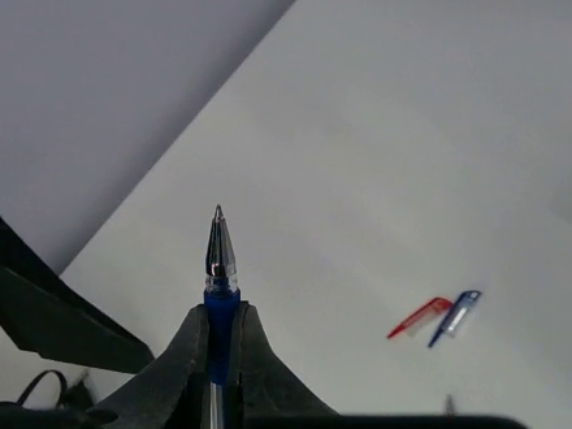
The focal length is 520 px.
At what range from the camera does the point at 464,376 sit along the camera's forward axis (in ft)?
1.125

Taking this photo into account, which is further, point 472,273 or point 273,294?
point 273,294

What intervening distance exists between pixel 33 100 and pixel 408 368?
0.451m

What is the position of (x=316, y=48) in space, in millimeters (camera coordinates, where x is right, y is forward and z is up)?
(32, 571, 178)

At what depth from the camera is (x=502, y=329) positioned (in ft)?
1.134

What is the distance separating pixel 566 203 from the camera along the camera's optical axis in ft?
1.201

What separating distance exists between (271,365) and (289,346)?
330mm

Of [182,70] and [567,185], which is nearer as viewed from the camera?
[567,185]

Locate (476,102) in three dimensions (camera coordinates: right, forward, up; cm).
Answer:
(15.5, 44.1, 9.1)

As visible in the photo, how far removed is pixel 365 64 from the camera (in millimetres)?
524

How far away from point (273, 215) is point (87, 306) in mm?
314

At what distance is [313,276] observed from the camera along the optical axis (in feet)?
1.435

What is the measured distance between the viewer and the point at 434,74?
0.476m

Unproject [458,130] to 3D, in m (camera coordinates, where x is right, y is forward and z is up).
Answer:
(0.139, 0.436, 0.068)

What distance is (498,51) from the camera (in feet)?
1.489

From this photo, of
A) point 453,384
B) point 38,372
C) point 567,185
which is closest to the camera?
point 453,384

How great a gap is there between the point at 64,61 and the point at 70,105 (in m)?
0.048

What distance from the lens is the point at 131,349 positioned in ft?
0.606

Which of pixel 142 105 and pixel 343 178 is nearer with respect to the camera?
pixel 343 178

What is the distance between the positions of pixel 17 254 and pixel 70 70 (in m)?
0.409

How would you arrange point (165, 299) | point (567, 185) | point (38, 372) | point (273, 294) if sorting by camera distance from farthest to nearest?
1. point (38, 372)
2. point (165, 299)
3. point (273, 294)
4. point (567, 185)

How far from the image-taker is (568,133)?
39.0 cm
